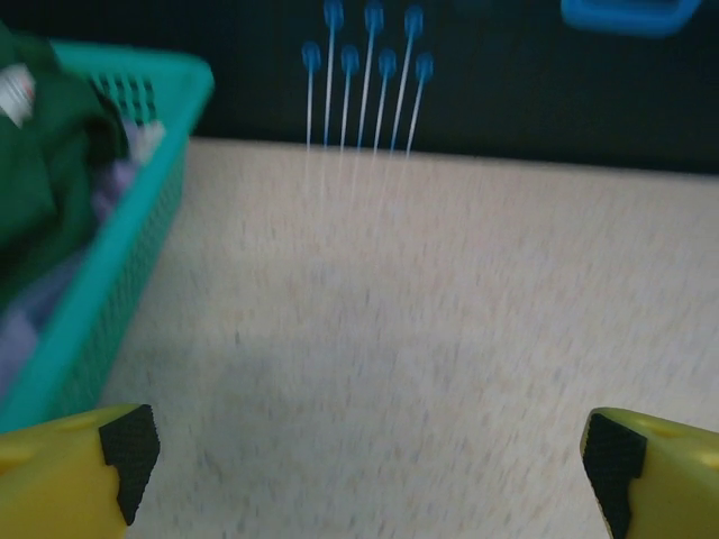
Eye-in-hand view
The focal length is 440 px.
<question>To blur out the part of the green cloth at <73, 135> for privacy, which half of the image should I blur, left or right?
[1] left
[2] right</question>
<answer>1</answer>
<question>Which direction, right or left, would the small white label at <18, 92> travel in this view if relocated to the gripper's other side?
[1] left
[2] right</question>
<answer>2</answer>
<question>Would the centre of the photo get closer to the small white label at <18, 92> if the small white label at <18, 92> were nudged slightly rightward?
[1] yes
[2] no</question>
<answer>1</answer>
